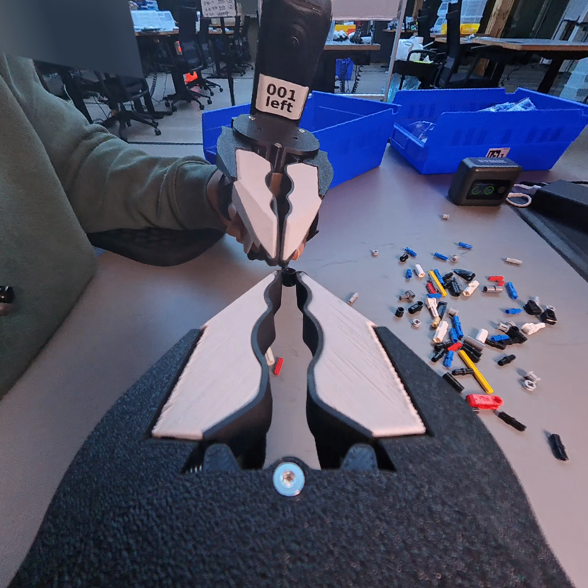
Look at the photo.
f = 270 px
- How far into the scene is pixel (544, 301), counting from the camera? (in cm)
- Approximately 29.1 cm.
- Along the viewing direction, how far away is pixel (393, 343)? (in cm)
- I'd say 9.0 cm.
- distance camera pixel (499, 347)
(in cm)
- The camera is 24.5 cm from pixel (499, 347).
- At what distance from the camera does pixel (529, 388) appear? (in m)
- I'd estimate 0.216 m.
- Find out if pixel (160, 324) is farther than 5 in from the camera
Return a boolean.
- True
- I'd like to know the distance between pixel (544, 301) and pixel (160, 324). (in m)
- 0.395 m
